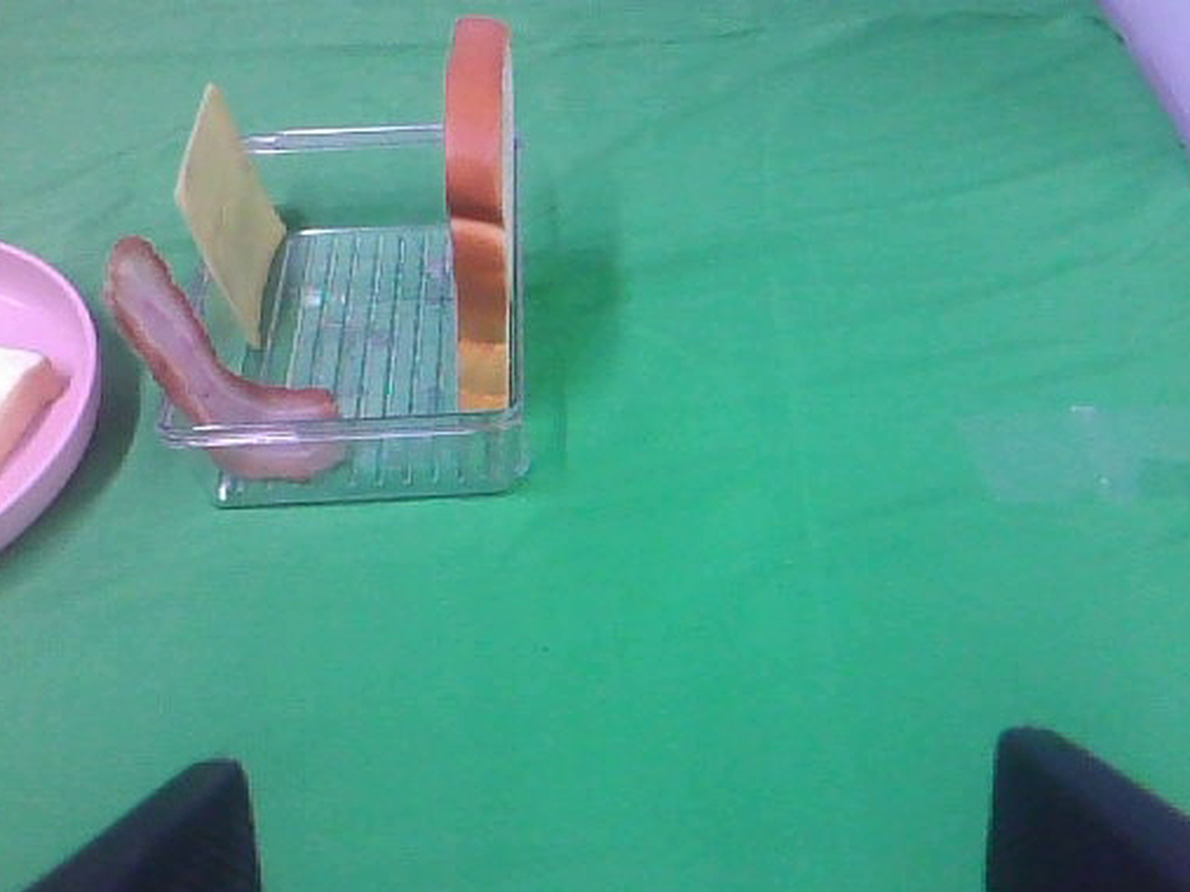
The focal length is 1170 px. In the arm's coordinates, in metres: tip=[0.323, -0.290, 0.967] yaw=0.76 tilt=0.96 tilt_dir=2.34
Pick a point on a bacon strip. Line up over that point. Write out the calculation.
Bacon strip: at (160, 322)
Where the gripper would land: below the picture
Offset right in the picture ≈ -0.158 m
Offset up in the picture ≈ 0.261 m
Picture right, in the arm's axes = (cos(yaw), sin(yaw)) = (cos(0.76), sin(0.76)) = (0.725, 0.689)
Picture up, in the arm's axes = (-sin(yaw), cos(yaw)) = (-0.689, 0.725)
Move = offset right · picture right + offset up · picture up = -0.158 · (0.725, 0.689) + 0.261 · (-0.689, 0.725) = (-0.294, 0.080) m
Goal = tip + move = (0.323, -0.290) + (-0.294, 0.080) = (0.029, -0.210) m
Length of the move = √((-0.294)² + 0.080²) = 0.305 m
Lined up already (within 0.02 m)? 0.305 ≥ 0.02, so no
